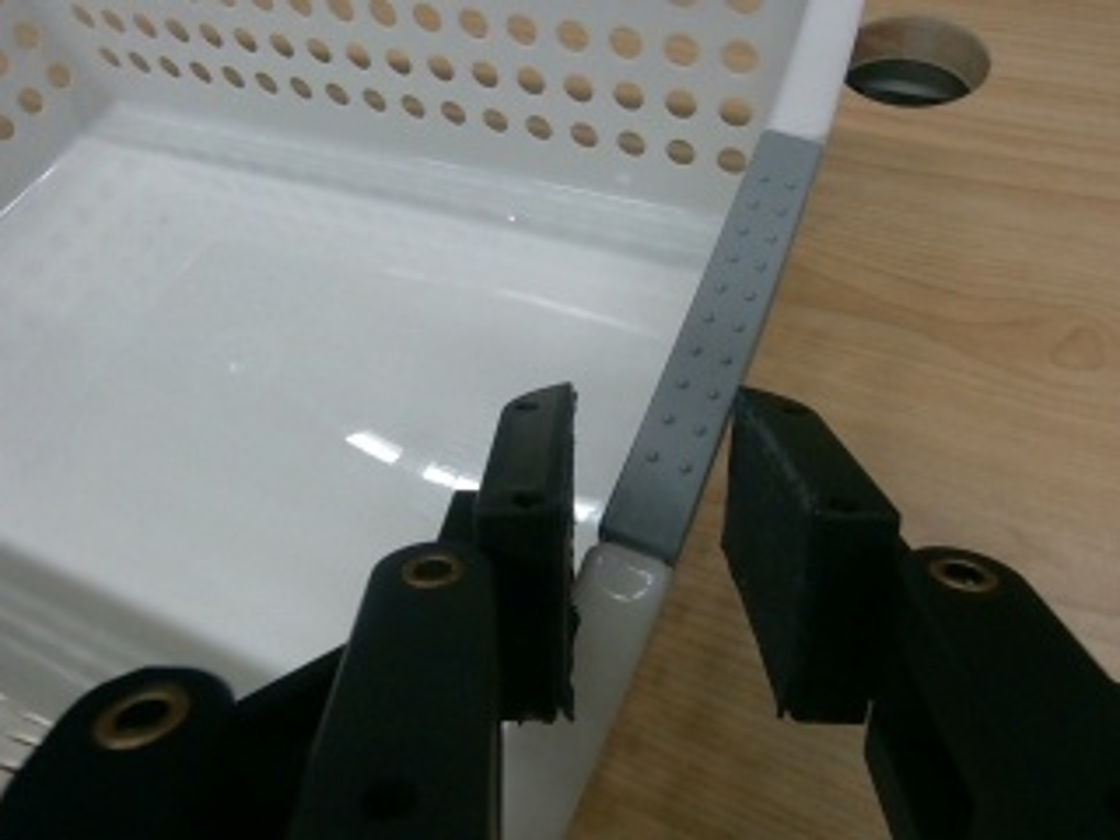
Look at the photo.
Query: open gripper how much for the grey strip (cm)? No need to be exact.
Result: 1 cm
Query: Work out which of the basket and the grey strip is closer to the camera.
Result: The grey strip
